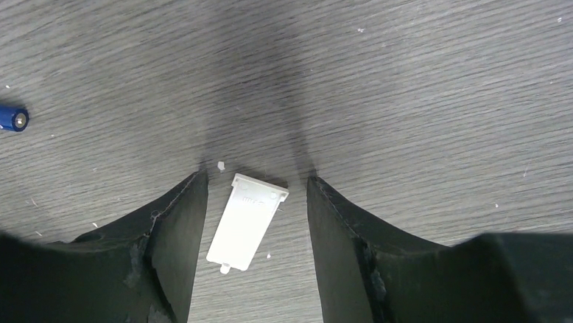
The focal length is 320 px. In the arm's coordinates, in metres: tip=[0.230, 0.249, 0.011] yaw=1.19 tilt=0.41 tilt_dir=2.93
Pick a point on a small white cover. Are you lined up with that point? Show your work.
Small white cover: pixel (247, 223)
Where the gripper would land: (256, 182)
Error right in the picture ≈ -0.005 m
Error up in the picture ≈ -0.027 m
Picture right, in the arm's axes = (cos(yaw), sin(yaw)) = (cos(1.19), sin(1.19)) = (0.372, 0.928)
Picture up, in the arm's axes = (-sin(yaw), cos(yaw)) = (-0.928, 0.372)
Move = error right · picture right + error up · picture up = -0.005 · (0.372, 0.928) + (-0.027) · (-0.928, 0.372) = (0.023, -0.015) m
Goal = tip + move = (0.230, 0.249) + (0.023, -0.015) = (0.253, 0.234) m
Distance to move = √(0.023² + (-0.015)²) = 0.027 m
Lined up (within 0.02 m)? 0.027 ≥ 0.02, so no
